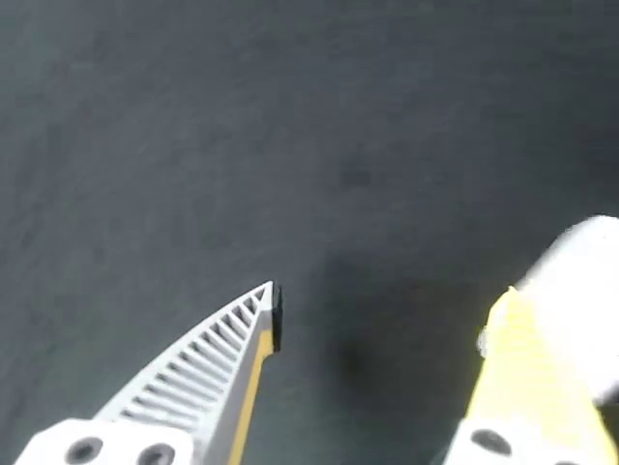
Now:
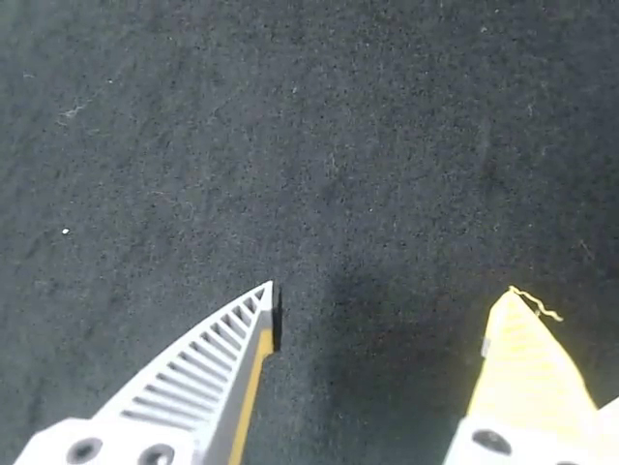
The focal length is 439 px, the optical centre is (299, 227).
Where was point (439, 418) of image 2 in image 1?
[351, 420]
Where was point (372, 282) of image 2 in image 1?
hidden
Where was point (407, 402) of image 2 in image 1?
[319, 414]
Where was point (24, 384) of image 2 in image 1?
out of view
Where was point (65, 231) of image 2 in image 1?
out of view
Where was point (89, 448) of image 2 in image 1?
on the gripper
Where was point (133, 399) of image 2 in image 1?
on the gripper
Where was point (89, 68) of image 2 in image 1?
out of view
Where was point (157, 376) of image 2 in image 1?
on the gripper
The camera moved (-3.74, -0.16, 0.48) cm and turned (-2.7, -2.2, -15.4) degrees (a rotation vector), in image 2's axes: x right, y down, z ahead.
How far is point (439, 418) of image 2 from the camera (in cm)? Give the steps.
Same point in image 1: (351, 420)
Lens distortion: small
With the camera's turn undone = (351, 420) rotated by (2.7, 2.2, 15.4) degrees = (317, 405)
Disparity in x = 317 - 439 = -122 px
Pixels from centre = 317 - 299 = 18 px
Depth = (focal length * move right - pixels from centre * move ahead) / disparity = (439 * (-3.74) - 18 * 0.48) / (-122) = (-1641.86 - 8.64) / (-122) = -1650.5 / (-122) = 13.5 cm
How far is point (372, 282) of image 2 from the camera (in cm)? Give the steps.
Same point in image 1: hidden, so can't triangulate
Depth ≈ 14.8 cm
